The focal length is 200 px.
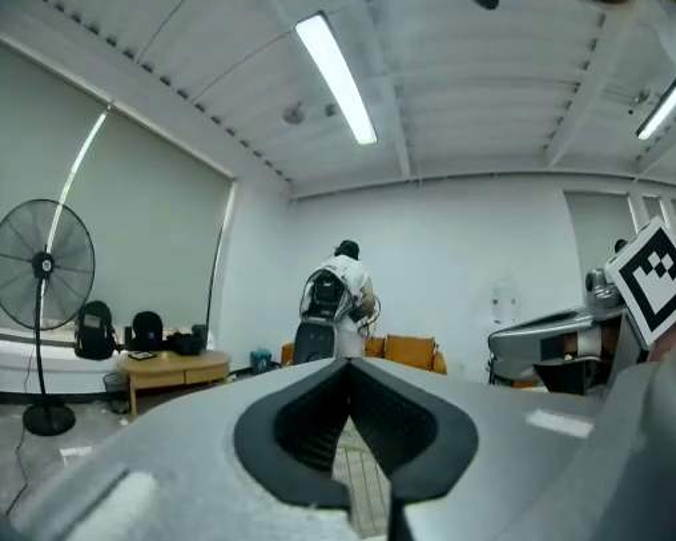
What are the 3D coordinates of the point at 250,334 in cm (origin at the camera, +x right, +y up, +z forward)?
(-118.4, -87.3, 256.8)

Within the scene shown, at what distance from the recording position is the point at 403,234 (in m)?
2.54

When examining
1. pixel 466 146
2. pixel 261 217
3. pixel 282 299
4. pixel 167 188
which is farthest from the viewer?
pixel 282 299

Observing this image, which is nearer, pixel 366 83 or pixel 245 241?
pixel 366 83

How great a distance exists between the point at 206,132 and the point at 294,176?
1.45 m

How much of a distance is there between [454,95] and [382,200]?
1617 millimetres

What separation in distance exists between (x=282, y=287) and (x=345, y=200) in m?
1.70

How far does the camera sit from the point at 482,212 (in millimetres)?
2153

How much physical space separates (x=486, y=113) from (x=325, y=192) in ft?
7.70

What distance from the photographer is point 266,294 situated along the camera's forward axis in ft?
9.38

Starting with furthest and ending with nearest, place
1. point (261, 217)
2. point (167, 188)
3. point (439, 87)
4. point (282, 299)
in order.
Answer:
point (282, 299)
point (261, 217)
point (167, 188)
point (439, 87)

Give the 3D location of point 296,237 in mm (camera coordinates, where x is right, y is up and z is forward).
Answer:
(-695, 549, 3260)

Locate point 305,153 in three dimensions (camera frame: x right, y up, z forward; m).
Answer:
(-0.446, 1.568, 2.440)

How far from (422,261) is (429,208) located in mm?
735

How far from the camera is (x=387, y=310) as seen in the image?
246.8 cm

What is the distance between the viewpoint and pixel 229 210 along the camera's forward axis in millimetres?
2411

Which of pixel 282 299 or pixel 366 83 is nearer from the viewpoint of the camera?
pixel 366 83

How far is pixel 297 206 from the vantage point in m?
3.37

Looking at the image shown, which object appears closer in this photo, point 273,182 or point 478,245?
point 478,245

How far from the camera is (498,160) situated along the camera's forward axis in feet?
6.35

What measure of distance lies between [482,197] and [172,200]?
370.7 cm

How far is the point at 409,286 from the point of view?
95.24 inches

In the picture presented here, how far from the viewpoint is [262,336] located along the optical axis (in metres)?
2.77
